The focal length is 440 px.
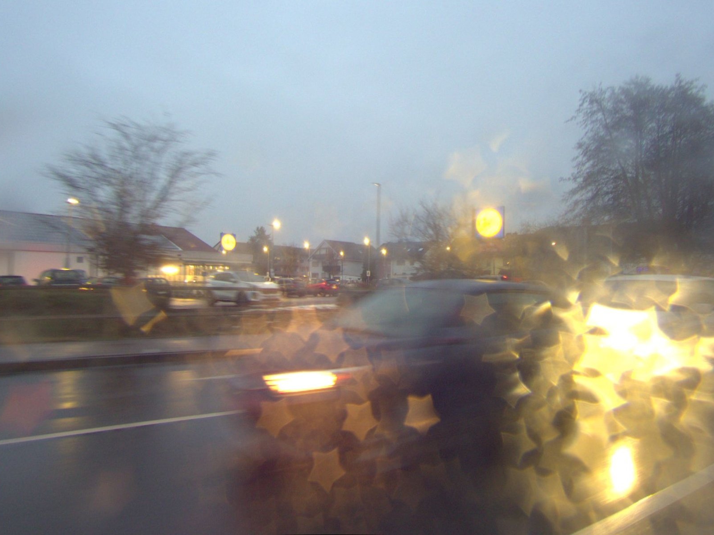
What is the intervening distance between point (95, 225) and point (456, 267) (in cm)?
1766

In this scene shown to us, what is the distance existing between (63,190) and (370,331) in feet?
42.4

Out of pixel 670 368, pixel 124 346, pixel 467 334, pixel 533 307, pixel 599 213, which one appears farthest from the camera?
pixel 599 213

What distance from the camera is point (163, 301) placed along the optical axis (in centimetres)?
1610

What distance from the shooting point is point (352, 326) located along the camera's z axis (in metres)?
3.71

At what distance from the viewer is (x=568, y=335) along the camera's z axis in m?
4.52

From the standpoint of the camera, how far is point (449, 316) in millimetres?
4414

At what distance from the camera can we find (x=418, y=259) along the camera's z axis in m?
27.3

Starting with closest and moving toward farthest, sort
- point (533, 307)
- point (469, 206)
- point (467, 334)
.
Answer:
point (467, 334)
point (533, 307)
point (469, 206)

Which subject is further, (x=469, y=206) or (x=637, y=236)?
(x=637, y=236)

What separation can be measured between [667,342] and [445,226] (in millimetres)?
18797

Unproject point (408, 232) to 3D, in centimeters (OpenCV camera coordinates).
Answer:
(301, -199, 2609)

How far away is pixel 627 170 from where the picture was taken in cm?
3462

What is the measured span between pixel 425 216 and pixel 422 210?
1862mm

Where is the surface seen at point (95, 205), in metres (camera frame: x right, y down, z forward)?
(-8.02, -1.84, 13.11)

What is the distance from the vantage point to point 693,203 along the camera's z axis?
2927 cm

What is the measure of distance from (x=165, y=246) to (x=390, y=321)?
46.9ft

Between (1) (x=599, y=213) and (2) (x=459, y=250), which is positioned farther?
(1) (x=599, y=213)

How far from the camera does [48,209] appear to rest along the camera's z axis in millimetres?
15014

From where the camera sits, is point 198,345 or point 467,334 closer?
point 467,334

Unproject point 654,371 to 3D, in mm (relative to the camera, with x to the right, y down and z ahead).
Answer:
(3809, 1285, 5830)

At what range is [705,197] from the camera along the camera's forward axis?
31457 mm

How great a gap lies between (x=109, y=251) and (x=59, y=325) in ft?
9.34
